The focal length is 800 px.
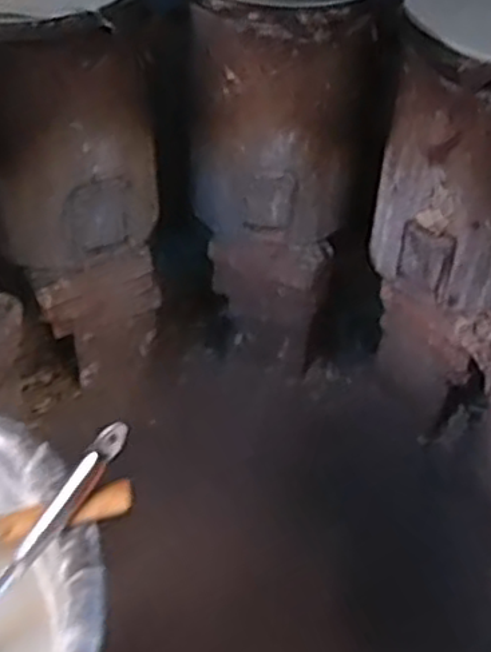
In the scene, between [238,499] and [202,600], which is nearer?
[202,600]

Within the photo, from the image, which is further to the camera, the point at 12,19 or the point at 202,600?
the point at 202,600

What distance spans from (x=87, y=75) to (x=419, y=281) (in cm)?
72.1

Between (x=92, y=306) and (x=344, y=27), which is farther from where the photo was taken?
(x=92, y=306)

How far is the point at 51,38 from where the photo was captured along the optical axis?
1.283 meters

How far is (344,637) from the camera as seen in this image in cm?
151.7

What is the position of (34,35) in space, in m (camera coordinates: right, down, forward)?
(-0.331, -0.455, 1.271)

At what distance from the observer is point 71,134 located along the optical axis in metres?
1.413

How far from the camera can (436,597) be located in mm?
1529

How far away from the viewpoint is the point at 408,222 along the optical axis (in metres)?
1.525

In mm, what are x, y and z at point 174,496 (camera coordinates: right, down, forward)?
(-155, 373, 1743)

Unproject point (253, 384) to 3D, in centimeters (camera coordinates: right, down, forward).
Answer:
(1.8, 13.6, 187.2)

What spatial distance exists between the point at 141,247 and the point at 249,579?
715mm

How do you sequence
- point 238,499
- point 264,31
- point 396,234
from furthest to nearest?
point 238,499, point 396,234, point 264,31

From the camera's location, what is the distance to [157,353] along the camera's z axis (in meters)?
1.807

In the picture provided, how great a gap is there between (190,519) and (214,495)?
0.254 ft

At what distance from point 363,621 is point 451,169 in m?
0.864

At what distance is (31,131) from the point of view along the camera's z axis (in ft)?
4.542

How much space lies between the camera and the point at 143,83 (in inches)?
60.76

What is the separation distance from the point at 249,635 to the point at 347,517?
12.96 inches

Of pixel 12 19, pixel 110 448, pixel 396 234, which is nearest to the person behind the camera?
pixel 110 448

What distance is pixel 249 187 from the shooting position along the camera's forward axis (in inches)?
63.03

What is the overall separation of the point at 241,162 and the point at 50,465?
0.940 m
